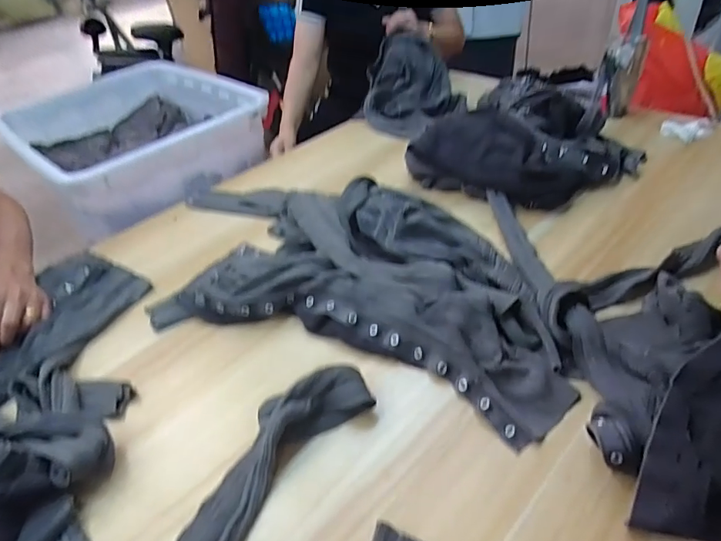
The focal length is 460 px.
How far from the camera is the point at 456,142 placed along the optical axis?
0.811m

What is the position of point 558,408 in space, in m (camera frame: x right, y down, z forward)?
(0.212, 0.148, 0.491)

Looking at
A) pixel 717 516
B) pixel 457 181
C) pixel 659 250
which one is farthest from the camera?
pixel 457 181

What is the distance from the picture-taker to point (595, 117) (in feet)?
2.835

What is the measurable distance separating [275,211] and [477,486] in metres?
0.566

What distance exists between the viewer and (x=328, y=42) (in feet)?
4.683

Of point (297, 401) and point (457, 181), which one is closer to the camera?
point (297, 401)

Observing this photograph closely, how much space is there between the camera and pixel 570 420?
0.480 metres

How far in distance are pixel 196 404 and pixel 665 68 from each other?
1.208 meters

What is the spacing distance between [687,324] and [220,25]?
2.199 meters

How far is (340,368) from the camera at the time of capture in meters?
0.523

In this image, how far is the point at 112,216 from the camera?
1.473 metres

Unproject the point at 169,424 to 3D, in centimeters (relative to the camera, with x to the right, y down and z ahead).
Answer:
(-22.1, 17.8, 54.1)

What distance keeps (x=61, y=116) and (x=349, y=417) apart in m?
2.075

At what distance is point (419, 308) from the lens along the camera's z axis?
59.3cm

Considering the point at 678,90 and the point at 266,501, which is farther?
the point at 678,90

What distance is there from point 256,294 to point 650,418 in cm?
48.1

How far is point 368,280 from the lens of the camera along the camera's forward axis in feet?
2.088

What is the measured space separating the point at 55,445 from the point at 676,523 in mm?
588

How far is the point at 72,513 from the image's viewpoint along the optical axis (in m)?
0.461

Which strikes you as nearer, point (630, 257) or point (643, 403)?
point (643, 403)

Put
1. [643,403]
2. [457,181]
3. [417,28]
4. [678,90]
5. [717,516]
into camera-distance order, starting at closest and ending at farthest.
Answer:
[717,516] → [643,403] → [457,181] → [678,90] → [417,28]

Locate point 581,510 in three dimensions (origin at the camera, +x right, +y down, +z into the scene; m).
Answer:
(0.203, 0.220, 0.421)
